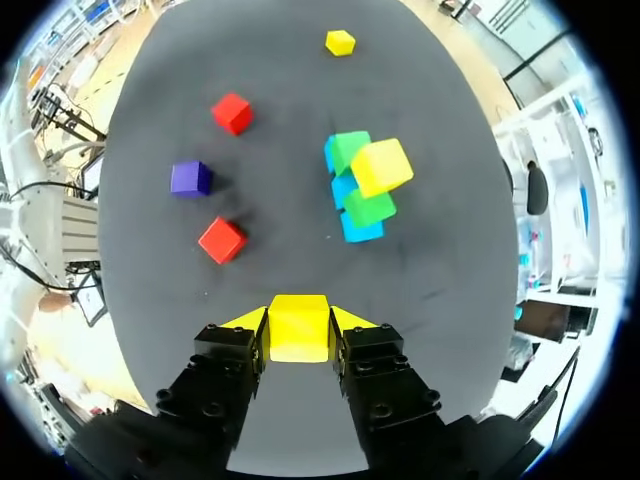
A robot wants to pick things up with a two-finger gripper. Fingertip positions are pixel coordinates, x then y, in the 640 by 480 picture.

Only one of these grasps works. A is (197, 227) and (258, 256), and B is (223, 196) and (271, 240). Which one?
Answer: A

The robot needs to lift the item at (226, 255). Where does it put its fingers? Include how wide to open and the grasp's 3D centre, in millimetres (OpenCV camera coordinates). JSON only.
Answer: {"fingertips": [[209, 223], [246, 259]], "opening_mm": 52, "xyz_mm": [-76, 8, 194]}

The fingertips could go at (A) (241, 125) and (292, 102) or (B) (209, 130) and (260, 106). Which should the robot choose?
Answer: B

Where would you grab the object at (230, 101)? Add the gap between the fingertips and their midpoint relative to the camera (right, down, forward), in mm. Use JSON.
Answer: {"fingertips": [[212, 144], [257, 97]], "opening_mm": 77, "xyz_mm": [-79, -127, 201]}

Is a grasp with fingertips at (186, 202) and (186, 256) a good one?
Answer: No

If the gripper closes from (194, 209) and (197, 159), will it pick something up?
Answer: Yes

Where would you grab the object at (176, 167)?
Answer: [[192, 208], [196, 160]]

